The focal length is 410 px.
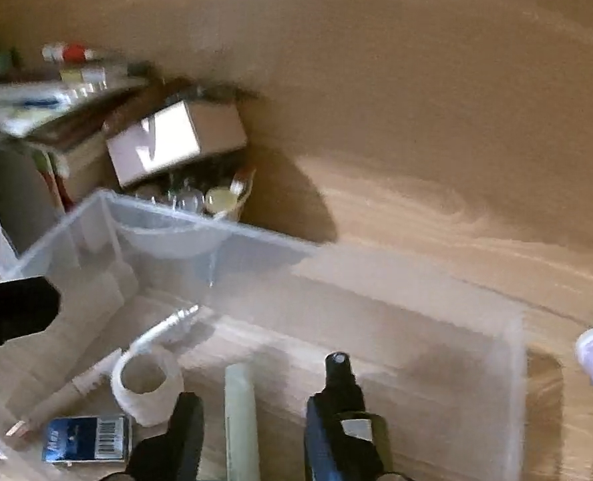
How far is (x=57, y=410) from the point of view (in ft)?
0.617

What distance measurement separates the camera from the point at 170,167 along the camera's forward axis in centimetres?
26.5

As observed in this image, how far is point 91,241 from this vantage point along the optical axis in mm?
237

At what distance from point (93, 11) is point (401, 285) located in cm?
32.2

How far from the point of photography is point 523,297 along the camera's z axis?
11.44 inches

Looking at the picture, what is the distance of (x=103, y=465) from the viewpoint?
172mm

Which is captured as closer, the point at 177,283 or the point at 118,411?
the point at 118,411

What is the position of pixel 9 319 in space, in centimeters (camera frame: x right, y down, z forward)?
(-8.2, 2.0, 9.5)

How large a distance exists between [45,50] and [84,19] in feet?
0.190

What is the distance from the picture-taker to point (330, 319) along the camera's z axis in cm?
23.2

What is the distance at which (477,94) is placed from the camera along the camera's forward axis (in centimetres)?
23.0

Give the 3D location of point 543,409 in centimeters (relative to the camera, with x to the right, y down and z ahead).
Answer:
(16.7, 10.2, 21.8)

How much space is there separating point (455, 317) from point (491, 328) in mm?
21

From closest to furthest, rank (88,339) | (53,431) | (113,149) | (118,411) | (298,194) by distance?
1. (53,431)
2. (118,411)
3. (88,339)
4. (113,149)
5. (298,194)

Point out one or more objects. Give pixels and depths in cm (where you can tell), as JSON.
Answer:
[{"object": "clear plastic bin", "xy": [513, 397]}, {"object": "pale green tube", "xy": [244, 463], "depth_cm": 16.3}, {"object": "small blue barcode box", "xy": [89, 440], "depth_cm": 17.5}, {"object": "white pen", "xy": [152, 340]}, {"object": "dark spray bottle", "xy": [342, 390], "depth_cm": 19.2}, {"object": "white tape roll", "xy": [147, 381], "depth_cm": 20.0}]

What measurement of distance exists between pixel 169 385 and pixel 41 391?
0.092 m

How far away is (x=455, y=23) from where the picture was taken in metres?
0.210

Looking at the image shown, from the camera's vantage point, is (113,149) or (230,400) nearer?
(230,400)
